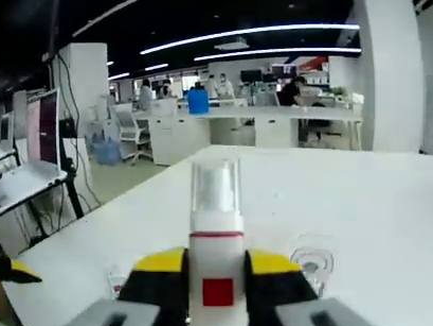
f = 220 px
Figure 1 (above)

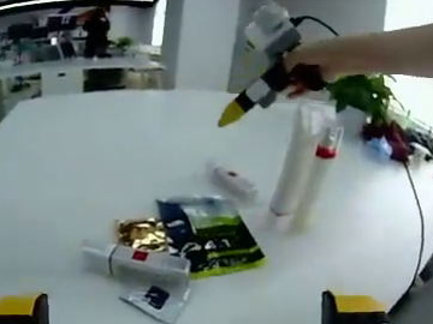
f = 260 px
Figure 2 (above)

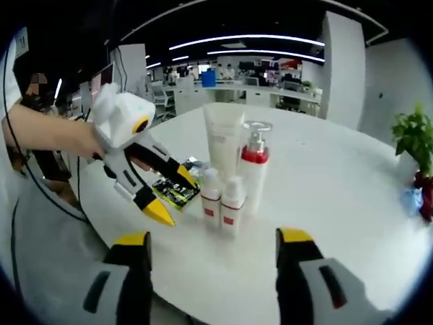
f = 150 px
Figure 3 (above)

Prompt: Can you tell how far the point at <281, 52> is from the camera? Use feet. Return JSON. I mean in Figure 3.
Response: {"answer_ft": 13.6}

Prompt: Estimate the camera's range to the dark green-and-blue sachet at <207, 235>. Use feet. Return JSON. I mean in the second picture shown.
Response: {"answer_ft": 1.1}

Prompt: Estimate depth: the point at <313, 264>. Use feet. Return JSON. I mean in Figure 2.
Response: {"answer_ft": 1.0}

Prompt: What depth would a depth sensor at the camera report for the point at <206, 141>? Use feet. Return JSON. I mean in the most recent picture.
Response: {"answer_ft": 1.8}

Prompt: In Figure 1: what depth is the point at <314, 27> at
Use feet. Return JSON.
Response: {"answer_ft": 12.1}

